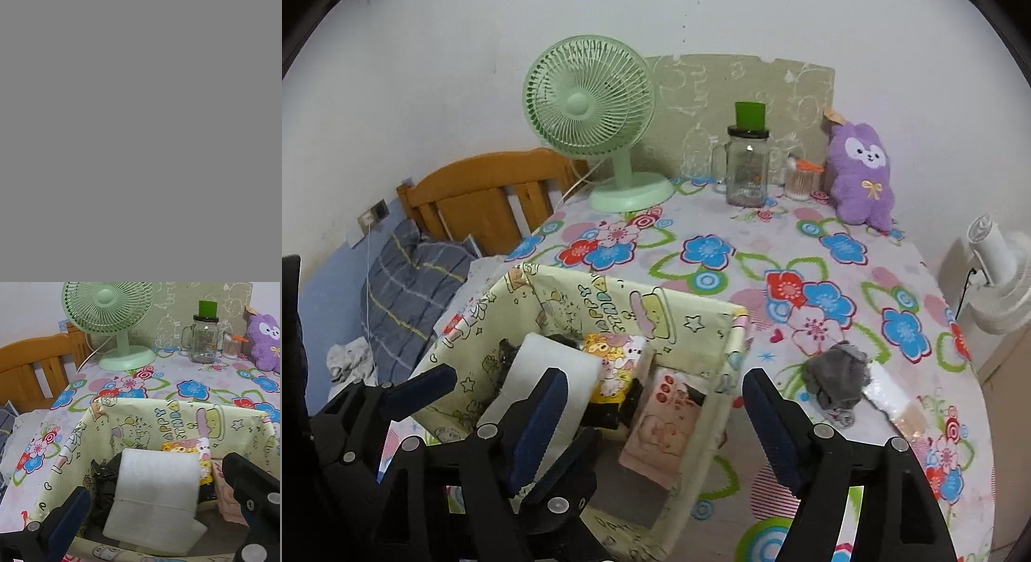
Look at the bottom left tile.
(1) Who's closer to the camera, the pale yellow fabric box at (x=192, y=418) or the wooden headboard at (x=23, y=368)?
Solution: the pale yellow fabric box
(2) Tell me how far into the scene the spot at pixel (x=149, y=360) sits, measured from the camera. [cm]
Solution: 50.6 centimetres
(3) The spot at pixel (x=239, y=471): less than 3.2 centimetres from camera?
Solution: no
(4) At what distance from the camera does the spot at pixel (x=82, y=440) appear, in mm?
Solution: 172 millimetres
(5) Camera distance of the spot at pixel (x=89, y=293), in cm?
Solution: 31.2 centimetres
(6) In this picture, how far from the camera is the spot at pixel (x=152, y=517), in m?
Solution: 0.125 metres
